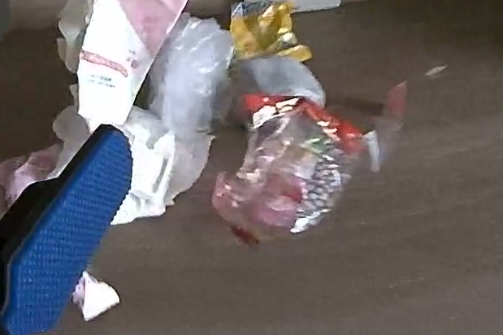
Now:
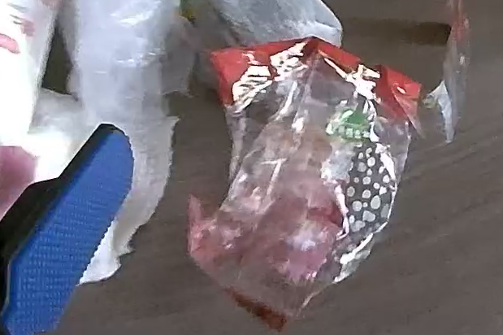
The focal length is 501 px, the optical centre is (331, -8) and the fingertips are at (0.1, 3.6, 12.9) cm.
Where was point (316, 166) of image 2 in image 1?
[294, 165]
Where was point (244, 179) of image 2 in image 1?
[251, 163]
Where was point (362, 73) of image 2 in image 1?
[329, 122]
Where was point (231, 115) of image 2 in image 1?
[249, 130]
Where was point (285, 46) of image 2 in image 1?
[286, 99]
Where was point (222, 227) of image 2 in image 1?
[233, 192]
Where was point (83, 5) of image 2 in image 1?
[173, 57]
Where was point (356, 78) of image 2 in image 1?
[324, 124]
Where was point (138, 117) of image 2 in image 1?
[195, 127]
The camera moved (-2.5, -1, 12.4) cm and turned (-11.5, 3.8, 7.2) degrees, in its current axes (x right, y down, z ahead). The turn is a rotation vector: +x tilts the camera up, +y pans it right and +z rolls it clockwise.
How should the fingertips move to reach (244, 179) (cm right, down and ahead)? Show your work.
Same point in image 1: (251, 163)
Lens distortion: noticeable, but triangulation still works here
Corrected for the turn = (251, 163) rotated by (11.5, -3.8, -7.2) degrees = (236, 68)
Shift in y = 68 − 179 = -111 px
Pixels from centre = 68 − (-8) = 76 px
Depth = (focal length × move down − pixels from centre × move ahead) / shift = (501 × (-1) − 76 × 12.4) / (-111) = (-501 − 942.4) / (-111) = -1443.4 / (-111) = 13.0 cm
Right of the camera ≈ -2.4 cm
Down from the camera ≈ 5.2 cm
From the fingertips = (right, down, depth) − fingertips = (-2.4, 5.2, 13.0) − (0.1, 3.6, 12.9) = (-2.5, 1.6, 0.1) cm
Between the fingers? maybe
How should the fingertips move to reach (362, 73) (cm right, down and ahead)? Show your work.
Same point in image 1: (329, 122)
Lens distortion: small
Corrected for the turn = (329, 122) rotated by (11.5, -3.8, -7.2) degrees = (306, 20)
Shift in x = 306 − 362 = -56 px
Pixels from centre = 306 − 331 = -25 px
Depth = (focal length × move right − pixels from centre × move ahead) / shift = (501 × (-2.5) − (-25) × 12.4) / (-56) = (-1252.5 − (-310)) / (-56) = -942.5 / (-56) = 16.8 cm
Right of the camera = (x − centre x) × depth / focal length = (362 − 331) × 16.8 / 501 = 1.0 cm
Down from the camera = (y − centre y) × depth / focal length = (73 − (-8)) × 16.8 / 501 = 2.7 cm
From the fingertips = (right, down, depth) − fingertips = (1.0, 2.7, 16.8) − (0.1, 3.6, 12.9) = (0.9, -0.9, 3.9) cm
Between the fingers? no
